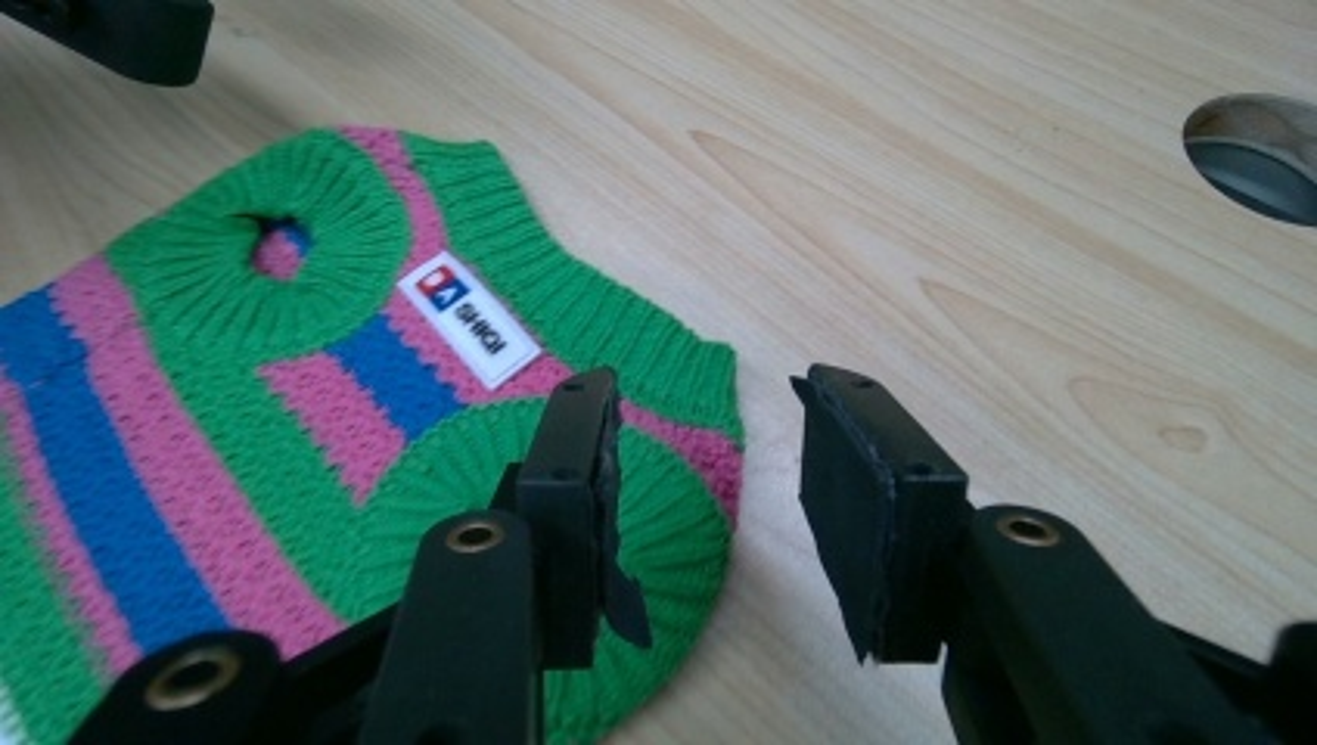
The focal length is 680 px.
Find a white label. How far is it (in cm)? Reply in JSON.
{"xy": [458, 305], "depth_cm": 15.4}
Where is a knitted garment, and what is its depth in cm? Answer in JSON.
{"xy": [253, 423], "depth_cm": 14.3}
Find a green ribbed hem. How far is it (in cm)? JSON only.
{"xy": [601, 327], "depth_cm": 15.1}
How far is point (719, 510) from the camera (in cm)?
12.8
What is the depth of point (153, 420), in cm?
14.4
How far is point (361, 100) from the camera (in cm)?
20.6
